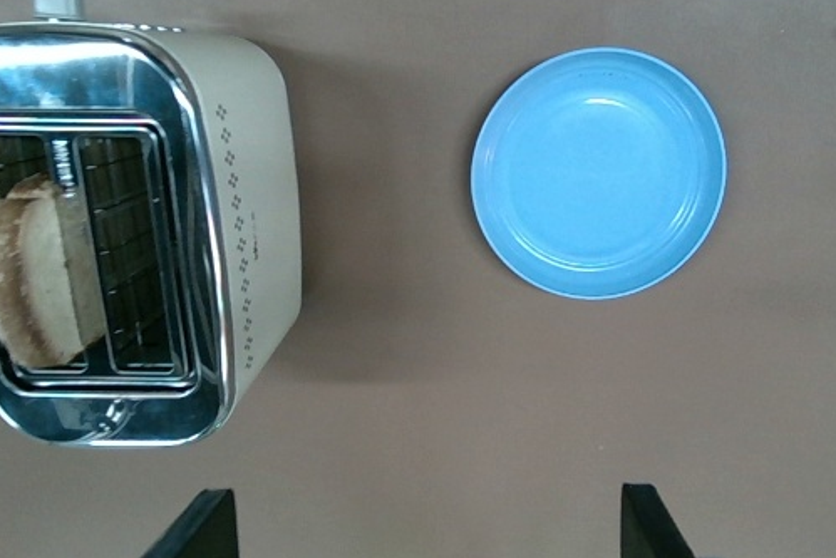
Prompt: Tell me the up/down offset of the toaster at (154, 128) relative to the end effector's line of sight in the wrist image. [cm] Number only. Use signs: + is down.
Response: -11.2

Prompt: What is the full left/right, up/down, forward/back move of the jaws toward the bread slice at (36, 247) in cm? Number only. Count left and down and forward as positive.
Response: [21.6, -5.0, 17.2]

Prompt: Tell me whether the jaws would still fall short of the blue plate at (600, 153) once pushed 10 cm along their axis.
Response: Yes

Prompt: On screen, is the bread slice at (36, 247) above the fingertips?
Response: Yes

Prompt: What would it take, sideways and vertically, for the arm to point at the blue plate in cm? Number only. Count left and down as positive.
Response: [-11.0, -11.0]

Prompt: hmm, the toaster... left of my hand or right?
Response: left

